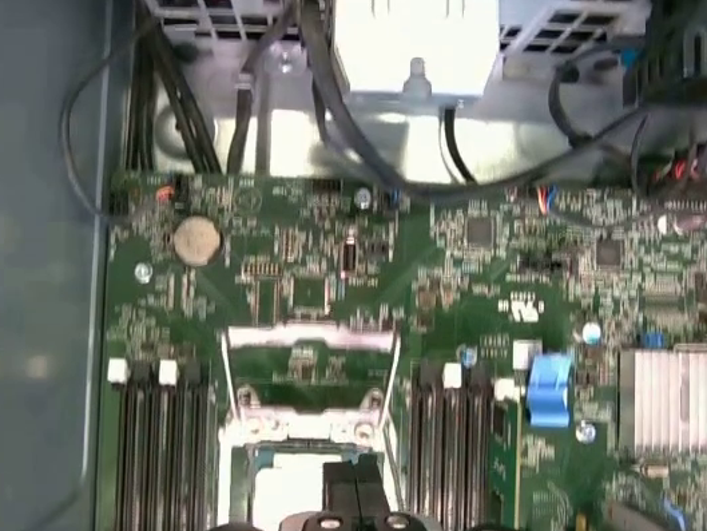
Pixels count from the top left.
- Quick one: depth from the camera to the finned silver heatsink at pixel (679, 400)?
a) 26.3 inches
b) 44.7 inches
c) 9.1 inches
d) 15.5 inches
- c) 9.1 inches
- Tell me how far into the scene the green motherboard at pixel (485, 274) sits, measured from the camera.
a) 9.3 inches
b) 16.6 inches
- a) 9.3 inches
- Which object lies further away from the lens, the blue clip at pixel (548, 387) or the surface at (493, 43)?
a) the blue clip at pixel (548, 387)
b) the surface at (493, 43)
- a) the blue clip at pixel (548, 387)
